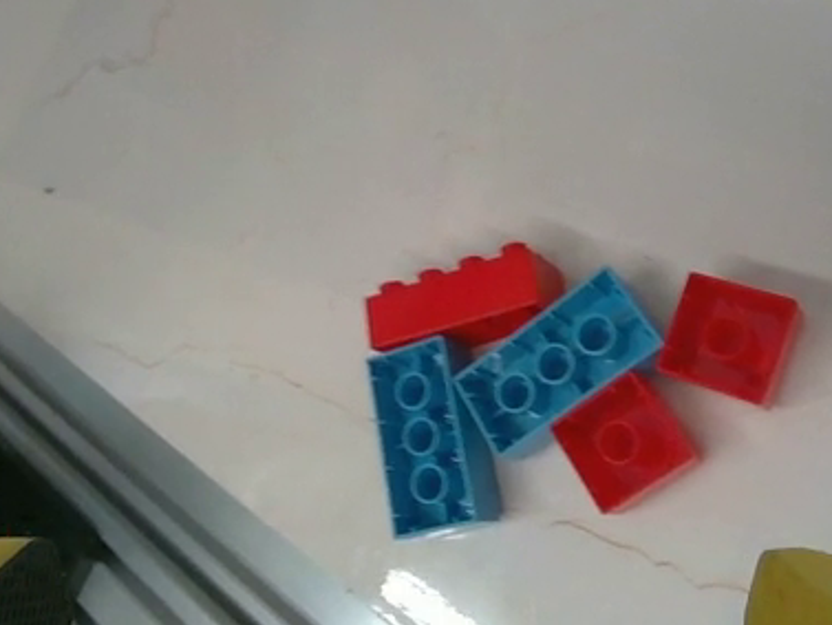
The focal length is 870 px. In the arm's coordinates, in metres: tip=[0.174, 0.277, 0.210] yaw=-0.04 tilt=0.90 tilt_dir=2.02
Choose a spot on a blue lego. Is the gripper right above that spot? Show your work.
Blue lego: at (594, 332)
Going straight down, the gripper lands at: (734, 560)
Offset right in the picture ≈ -0.032 m
Offset up in the picture ≈ 0.070 m
Picture right, in the arm's axes = (cos(yaw), sin(yaw)) = (cos(-0.04), sin(-0.04)) = (0.999, -0.040)
Picture up, in the arm's axes = (-sin(yaw), cos(yaw)) = (0.040, 0.999)
Move = offset right * picture right + offset up * picture up = -0.032 * (0.999, -0.040) + 0.070 * (0.040, 0.999) = (-0.029, 0.071) m
Target = tip + move = (0.174, 0.277) + (-0.029, 0.071) = (0.145, 0.348) m
Distance to move = sqrt((-0.029)^2 + 0.071^2) = 0.077 m
Lined up (within 0.02 m)? 0.077 >= 0.02, so no
